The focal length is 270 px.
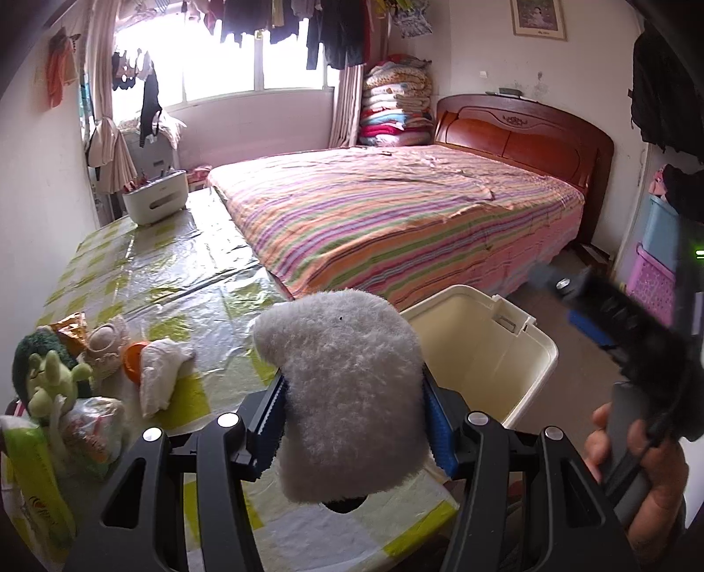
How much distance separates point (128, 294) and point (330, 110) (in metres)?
2.982

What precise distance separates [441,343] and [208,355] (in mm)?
297

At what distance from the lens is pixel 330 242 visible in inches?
17.08

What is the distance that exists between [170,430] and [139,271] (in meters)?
0.368

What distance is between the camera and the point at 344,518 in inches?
5.33

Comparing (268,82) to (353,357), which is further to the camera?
(268,82)

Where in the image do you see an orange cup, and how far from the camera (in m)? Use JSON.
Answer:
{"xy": [132, 359], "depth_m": 0.200}

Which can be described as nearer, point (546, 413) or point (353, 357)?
point (353, 357)

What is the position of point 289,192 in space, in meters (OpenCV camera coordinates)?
(-0.174, -0.299, 0.703)

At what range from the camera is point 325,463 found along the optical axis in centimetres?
8.1

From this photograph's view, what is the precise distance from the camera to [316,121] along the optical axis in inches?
97.13

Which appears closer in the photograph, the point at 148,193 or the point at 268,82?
the point at 148,193

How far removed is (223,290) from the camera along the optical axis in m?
0.342

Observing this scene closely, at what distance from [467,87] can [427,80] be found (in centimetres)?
50.8

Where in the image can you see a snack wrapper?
[71, 328]

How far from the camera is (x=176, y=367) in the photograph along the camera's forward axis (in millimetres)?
215

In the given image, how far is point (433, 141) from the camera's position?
7.606 feet

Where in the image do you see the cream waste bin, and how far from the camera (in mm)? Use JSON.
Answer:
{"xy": [519, 357], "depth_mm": 287}

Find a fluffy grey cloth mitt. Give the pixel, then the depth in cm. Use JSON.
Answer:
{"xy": [348, 387], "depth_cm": 8.9}

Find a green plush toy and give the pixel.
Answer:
(44, 383)

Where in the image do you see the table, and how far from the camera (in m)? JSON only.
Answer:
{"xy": [176, 282], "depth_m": 0.361}

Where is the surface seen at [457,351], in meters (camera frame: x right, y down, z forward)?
(0.155, 0.077, 0.371)

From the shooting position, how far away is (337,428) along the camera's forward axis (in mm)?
84
